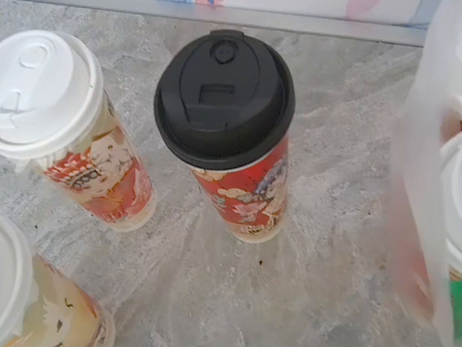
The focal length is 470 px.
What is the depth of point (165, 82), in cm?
28.9
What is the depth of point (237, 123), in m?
0.272
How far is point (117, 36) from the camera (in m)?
0.549
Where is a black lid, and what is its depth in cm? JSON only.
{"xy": [225, 85], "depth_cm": 28.3}
